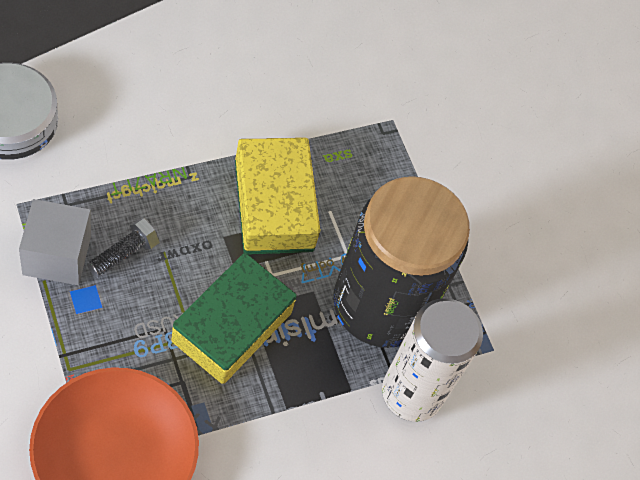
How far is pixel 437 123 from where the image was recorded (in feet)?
3.888

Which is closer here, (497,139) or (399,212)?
(399,212)

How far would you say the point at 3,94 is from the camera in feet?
3.574

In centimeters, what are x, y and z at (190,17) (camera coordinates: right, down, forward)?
(-12.4, -21.3, 120.1)

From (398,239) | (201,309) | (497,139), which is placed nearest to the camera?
(398,239)

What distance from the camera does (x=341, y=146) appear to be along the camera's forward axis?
115.7 centimetres

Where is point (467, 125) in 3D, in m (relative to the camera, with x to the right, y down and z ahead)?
(0.140, -0.109, 1.189)

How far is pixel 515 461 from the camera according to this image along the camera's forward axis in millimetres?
1036

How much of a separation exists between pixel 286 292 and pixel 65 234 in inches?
7.35

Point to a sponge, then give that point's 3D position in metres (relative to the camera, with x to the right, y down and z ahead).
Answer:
(233, 318), at (-0.070, 0.064, 1.020)

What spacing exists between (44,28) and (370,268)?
77.1 centimetres

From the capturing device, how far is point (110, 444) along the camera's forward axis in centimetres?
98.8

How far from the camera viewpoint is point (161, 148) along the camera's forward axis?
112.8 centimetres

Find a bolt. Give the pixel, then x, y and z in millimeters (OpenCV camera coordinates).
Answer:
[125,247], at (-164, 6, 1055)

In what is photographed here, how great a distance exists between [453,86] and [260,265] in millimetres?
294

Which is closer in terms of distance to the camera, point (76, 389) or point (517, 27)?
point (76, 389)

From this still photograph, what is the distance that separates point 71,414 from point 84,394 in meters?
0.018

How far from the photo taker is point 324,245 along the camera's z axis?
1.105m

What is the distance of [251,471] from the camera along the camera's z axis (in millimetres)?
999
